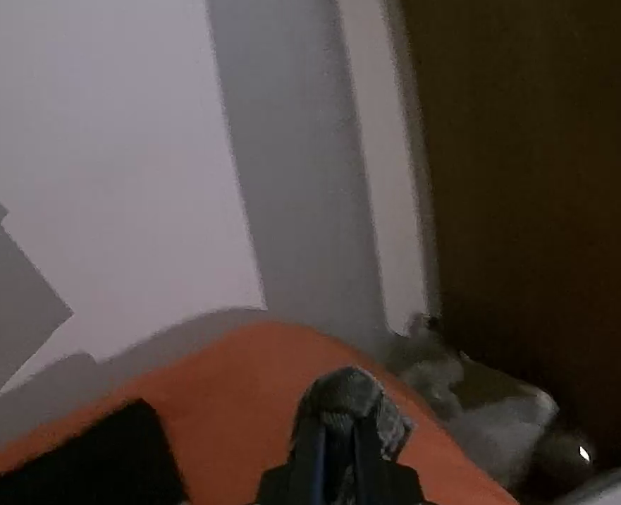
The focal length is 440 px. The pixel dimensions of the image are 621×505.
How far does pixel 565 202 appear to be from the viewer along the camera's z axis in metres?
0.571

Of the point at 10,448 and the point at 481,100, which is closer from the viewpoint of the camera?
the point at 10,448

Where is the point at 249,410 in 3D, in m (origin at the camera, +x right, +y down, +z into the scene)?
(-0.073, 0.179, 0.470)

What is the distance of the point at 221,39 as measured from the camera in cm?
66.0

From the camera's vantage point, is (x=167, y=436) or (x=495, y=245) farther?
(x=495, y=245)

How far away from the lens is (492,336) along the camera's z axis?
0.807m

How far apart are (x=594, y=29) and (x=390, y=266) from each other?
630 mm

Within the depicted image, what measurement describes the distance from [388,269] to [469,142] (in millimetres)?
330

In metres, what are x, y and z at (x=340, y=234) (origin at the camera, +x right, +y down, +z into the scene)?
(0.059, -0.036, 0.853)

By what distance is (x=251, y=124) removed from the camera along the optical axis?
724mm

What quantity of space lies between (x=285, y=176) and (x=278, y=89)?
0.160 meters

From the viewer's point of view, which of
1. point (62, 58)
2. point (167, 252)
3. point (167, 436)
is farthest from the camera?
point (167, 252)

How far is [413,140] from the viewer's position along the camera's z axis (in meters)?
0.846

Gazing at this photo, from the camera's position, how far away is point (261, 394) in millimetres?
492

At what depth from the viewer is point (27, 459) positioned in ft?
1.389

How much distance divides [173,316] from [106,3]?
566 millimetres

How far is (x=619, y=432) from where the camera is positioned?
1.752 ft

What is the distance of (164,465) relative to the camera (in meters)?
0.381

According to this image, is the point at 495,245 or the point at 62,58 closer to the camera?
the point at 62,58

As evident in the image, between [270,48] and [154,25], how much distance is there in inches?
8.09

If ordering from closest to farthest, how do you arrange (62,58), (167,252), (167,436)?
(167,436), (62,58), (167,252)

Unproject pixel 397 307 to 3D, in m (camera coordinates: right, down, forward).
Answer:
(0.195, 0.122, 0.955)

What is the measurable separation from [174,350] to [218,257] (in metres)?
0.195
